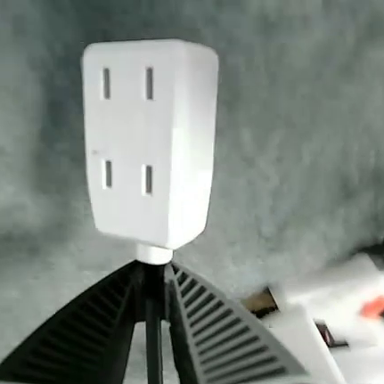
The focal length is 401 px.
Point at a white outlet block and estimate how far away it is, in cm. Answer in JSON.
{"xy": [147, 144], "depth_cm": 9.6}
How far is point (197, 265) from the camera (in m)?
0.192
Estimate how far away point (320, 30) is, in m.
0.124
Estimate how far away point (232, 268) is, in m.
0.199
